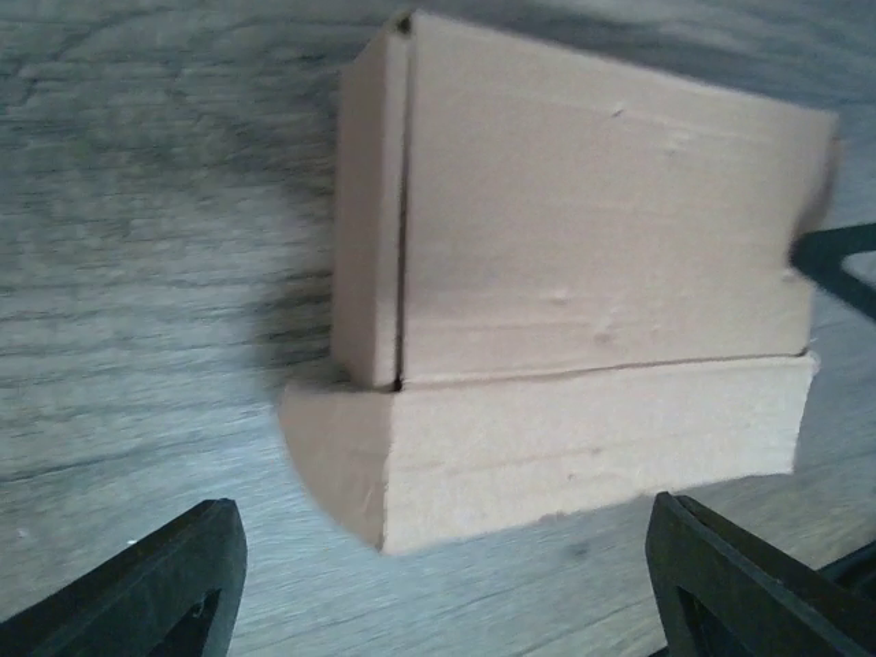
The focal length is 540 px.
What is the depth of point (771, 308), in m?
0.202
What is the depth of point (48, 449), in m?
0.155
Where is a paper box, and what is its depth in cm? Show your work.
Position in the image: (570, 311)
Endpoints: (524, 521), (607, 59)
Size in pixels = sqrt((607 - 524)**2 + (521 - 59)**2) = 469 px
Actual size ~ 13.6 cm
Distance from the camera = focal length * actual size / size in pixels = 540 * 13.6 / 469 = 15.7 cm
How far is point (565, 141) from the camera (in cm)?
14.8
